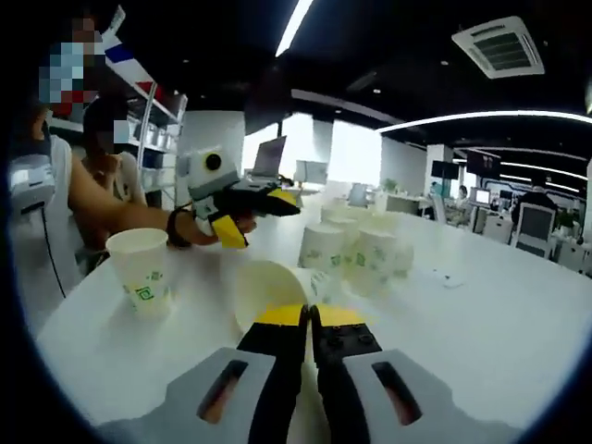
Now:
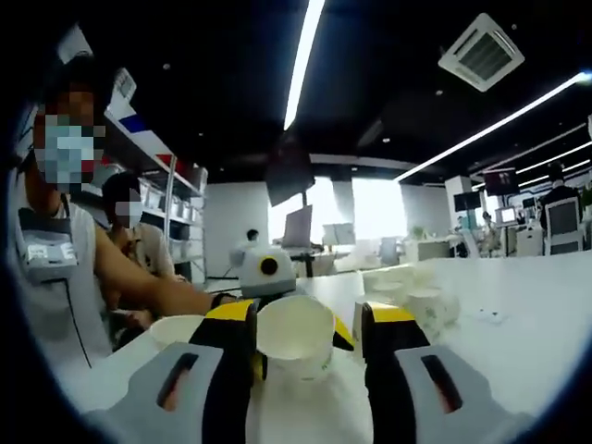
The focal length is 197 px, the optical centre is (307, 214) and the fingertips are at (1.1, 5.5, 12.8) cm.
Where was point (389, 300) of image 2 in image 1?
[339, 231]
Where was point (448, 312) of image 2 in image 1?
[398, 260]
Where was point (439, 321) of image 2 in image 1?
[388, 266]
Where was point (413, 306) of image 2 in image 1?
[363, 244]
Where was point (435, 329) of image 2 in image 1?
[382, 272]
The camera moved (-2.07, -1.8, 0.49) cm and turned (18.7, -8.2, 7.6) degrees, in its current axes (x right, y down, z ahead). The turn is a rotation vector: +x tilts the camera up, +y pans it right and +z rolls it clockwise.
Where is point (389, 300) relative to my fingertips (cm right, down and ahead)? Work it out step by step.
Match in image 1: (339, 231)
Lens distortion: too large to triangulate
Depth ≈ 22.4 cm
Right of the camera ≈ 10.8 cm
Down from the camera ≈ 11.2 cm
Offset = (right, down, depth) − fingertips = (10.8, 11.2, 22.4) − (1.1, 5.5, 12.8) = (9.7, 5.7, 9.6) cm
Is that point where the fingertips would close? no
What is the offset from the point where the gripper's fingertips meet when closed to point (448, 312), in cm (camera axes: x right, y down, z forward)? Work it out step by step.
Match in image 1: (398, 260)
Lens distortion: too large to triangulate
Depth ≈ 21.1 cm
Right of the camera ≈ 21.1 cm
Down from the camera ≈ 14.7 cm
Offset = (right, down, depth) − fingertips = (21.1, 14.7, 21.1) − (1.1, 5.5, 12.8) = (20.0, 9.2, 8.3) cm
Is that point where the fingertips would close? no
